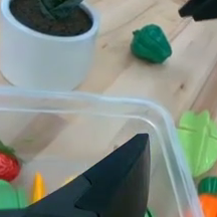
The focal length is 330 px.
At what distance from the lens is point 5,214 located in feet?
0.13

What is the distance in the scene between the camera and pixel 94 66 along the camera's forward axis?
411 millimetres

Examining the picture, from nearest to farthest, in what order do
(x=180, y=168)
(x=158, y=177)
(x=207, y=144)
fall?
(x=180, y=168) < (x=158, y=177) < (x=207, y=144)

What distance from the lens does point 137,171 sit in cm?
8.4

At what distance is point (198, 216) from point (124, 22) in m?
0.34

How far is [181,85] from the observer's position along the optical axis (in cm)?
43.0

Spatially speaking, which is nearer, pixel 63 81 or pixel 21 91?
pixel 21 91

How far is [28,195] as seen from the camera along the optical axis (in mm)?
277

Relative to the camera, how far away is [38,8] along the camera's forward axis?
33.9 cm

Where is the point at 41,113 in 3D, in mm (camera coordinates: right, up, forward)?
(-54, -3, 290)

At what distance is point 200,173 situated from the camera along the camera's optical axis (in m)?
0.31

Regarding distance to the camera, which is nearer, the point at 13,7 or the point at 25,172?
the point at 25,172

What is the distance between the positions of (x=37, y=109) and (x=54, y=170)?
2.46 inches

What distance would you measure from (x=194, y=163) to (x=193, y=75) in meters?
0.18

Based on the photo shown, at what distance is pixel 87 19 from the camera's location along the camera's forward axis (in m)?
0.35

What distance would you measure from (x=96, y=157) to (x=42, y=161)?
0.161 ft

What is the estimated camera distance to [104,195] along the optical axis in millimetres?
67

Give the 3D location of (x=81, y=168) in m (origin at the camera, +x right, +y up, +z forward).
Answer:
(-0.022, -0.054, 0.309)

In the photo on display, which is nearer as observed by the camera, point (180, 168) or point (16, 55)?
point (180, 168)

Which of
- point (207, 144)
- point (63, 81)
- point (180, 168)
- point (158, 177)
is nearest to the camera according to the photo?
point (180, 168)

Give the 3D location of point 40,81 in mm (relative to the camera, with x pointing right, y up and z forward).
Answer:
(-66, 28, 346)

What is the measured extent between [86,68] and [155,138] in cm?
12.6

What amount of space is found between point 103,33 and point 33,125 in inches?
7.94
